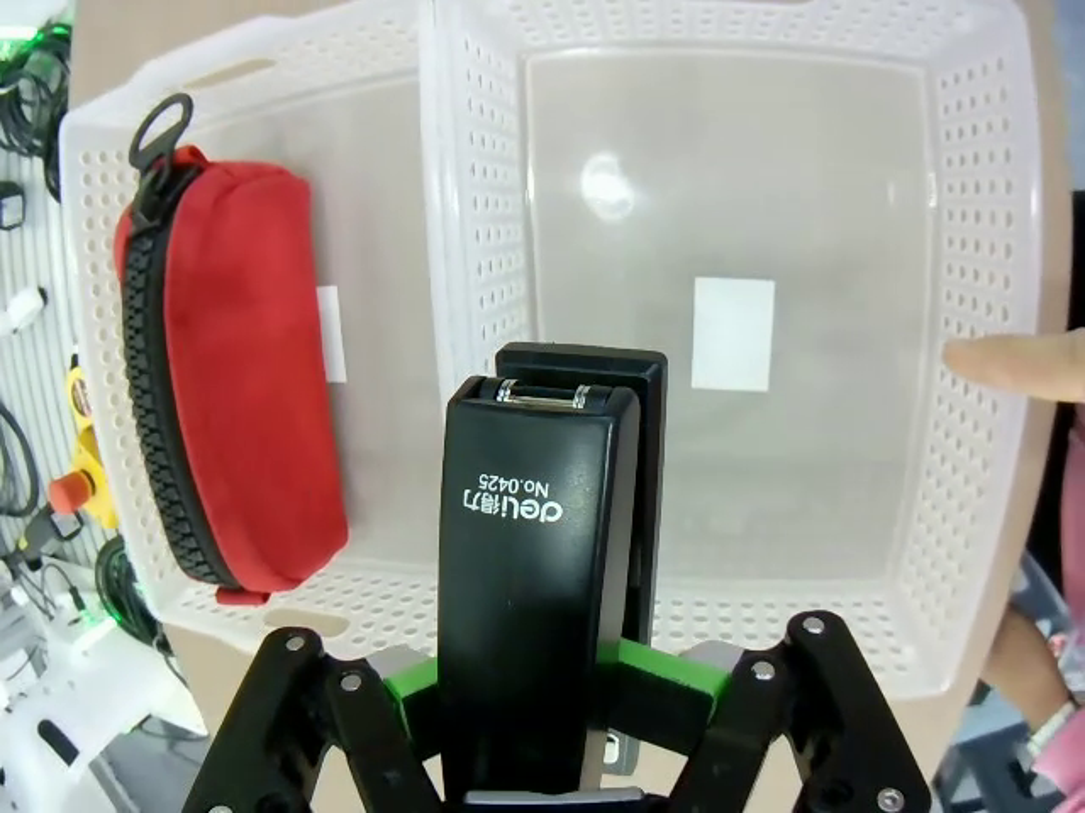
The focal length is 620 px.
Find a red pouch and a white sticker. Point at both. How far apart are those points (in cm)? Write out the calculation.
Red pouch: pixel (224, 359), depth ≈ 23.7 cm
White sticker: pixel (733, 309), depth ≈ 26.0 cm
Gap in the image plane ≈ 22.0 cm
Depth gap = 26.0 - 23.7 = 2.3 cm
Distance = √(gap in the image plane² + depth gap²) = √(22.0² + 2.3²) = 22.1 cm
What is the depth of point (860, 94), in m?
0.217
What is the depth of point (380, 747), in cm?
8.3
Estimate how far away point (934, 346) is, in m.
0.235
